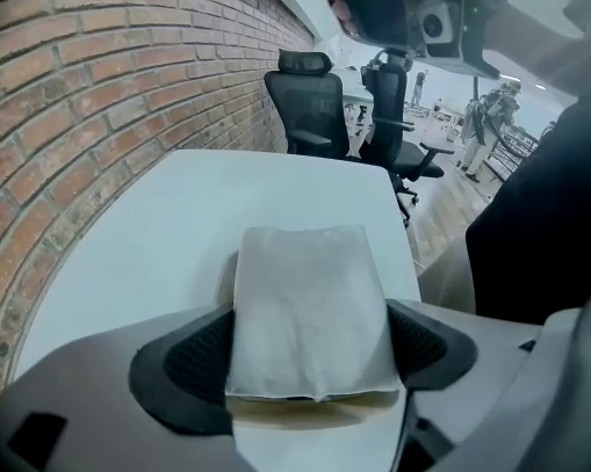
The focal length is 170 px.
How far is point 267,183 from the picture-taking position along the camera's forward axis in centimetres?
32.2

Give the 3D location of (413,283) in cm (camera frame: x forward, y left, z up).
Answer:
(19.2, -14.9, -6.4)

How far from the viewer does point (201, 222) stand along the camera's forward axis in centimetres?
26.5

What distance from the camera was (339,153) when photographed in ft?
3.70

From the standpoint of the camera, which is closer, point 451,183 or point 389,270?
point 389,270

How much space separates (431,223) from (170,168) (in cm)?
190.0

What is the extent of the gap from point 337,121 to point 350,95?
2.000 feet

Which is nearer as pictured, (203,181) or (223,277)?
(223,277)

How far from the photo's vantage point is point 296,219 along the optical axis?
26.4cm

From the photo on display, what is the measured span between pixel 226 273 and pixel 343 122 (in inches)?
49.11

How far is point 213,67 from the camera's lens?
1.486ft

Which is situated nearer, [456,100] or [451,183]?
[451,183]

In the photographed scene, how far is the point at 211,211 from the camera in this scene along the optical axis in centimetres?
28.0

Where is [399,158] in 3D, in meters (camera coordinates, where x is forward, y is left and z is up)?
(0.997, -0.712, 0.528)

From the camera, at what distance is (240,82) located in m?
0.64

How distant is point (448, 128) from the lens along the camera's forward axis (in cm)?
262.6

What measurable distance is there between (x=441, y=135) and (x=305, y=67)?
4.01 meters
